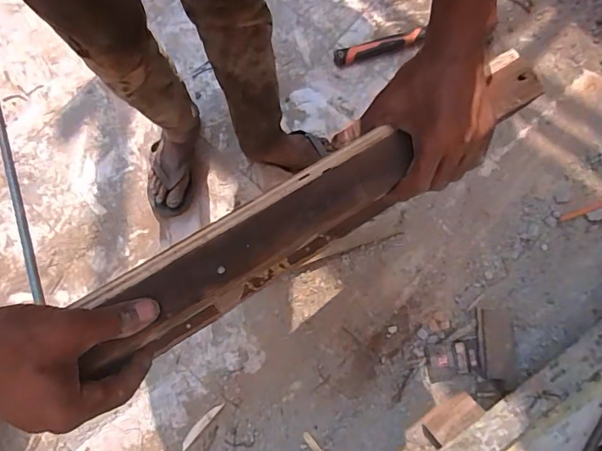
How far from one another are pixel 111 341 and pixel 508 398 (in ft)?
2.480

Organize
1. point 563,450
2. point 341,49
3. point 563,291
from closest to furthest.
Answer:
point 563,450, point 563,291, point 341,49

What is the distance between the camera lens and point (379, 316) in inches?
38.64

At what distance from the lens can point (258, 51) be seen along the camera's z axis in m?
0.769

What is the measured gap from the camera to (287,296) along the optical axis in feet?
3.281

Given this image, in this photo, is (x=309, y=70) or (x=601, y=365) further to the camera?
(x=309, y=70)

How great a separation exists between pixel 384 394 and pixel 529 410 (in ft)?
0.863

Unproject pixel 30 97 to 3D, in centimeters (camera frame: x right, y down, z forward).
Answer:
(-68.8, -32.6, 113.5)

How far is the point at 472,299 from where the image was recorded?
3.168 ft

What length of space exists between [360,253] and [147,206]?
0.508m

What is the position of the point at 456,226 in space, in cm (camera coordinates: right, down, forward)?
(34.2, 0.3, 101.4)

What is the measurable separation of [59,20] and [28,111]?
2.362 feet

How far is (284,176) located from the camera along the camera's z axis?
1.057 meters

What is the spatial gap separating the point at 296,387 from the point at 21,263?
69.8 centimetres

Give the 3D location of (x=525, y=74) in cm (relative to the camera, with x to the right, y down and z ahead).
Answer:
(21.8, -14.7, 45.0)

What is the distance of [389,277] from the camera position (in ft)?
3.265

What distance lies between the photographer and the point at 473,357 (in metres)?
0.933

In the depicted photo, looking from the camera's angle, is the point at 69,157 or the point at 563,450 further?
the point at 69,157

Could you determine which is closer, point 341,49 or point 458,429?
point 458,429

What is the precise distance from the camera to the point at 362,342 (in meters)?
0.973

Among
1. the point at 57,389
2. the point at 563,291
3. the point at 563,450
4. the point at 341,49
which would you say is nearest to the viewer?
the point at 57,389

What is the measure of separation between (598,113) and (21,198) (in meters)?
1.348

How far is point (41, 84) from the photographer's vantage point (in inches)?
44.99
